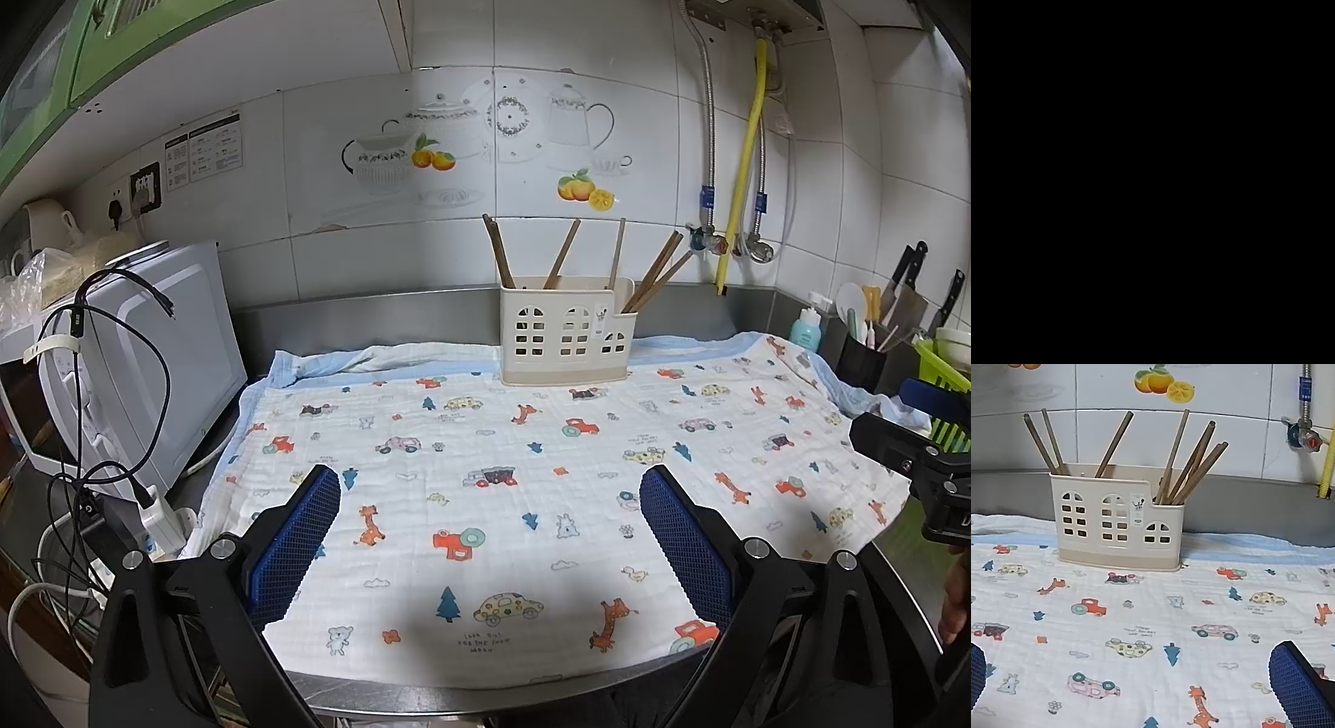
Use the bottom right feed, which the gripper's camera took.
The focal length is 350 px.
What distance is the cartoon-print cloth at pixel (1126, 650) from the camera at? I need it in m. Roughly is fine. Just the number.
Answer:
0.39
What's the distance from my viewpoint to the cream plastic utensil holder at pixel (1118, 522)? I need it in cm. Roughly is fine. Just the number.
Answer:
50
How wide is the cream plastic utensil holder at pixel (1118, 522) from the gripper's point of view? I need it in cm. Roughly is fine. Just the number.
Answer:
19
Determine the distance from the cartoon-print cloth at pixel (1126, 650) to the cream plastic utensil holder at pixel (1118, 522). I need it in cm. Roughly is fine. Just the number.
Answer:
19
